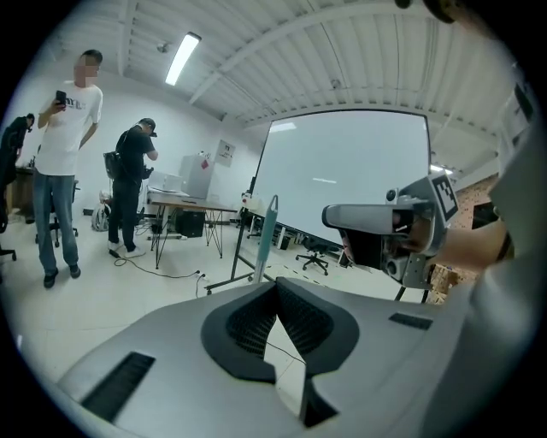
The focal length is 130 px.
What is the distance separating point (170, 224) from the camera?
2135 mm

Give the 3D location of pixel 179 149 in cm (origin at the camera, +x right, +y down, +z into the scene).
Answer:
(-199.4, -141.1, 215.9)

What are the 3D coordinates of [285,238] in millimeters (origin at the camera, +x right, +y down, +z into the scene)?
(214, 470, 2753)

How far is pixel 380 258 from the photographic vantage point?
14.4cm

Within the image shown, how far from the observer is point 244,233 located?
10.378ft

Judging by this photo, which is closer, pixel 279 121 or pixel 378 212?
pixel 378 212

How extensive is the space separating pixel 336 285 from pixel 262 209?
1.648 m

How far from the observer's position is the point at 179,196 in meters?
1.546

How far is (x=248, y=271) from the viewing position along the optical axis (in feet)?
5.283

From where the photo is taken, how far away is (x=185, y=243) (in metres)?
1.777

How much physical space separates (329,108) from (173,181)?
2744 mm

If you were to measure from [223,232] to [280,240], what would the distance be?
1348 millimetres

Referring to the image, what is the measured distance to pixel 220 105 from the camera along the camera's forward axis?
229.2 centimetres

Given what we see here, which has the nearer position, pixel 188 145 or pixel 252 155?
pixel 188 145

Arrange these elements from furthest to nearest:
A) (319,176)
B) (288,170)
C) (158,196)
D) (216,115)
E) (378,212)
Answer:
(216,115) > (158,196) > (288,170) > (319,176) > (378,212)

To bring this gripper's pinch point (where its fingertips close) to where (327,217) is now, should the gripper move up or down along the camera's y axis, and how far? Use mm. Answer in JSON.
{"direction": "up", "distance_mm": 52}

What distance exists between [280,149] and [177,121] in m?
2.679

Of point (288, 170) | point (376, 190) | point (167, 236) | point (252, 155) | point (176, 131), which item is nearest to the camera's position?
point (376, 190)

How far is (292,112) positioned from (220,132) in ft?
5.736

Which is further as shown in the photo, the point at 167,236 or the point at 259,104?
the point at 259,104

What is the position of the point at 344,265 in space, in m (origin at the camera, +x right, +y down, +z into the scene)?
(1.507, 1.063, 2.494)

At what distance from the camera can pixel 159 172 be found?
4.455 feet

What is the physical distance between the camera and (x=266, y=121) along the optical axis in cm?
256.1

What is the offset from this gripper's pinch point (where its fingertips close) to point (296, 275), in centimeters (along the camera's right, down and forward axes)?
(30.4, 81.7, 169.5)

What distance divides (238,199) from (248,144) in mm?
1647

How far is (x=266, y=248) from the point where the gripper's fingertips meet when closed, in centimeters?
11.2

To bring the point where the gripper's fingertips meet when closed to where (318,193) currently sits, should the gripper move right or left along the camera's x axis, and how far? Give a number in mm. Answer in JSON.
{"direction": "right", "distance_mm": 258}
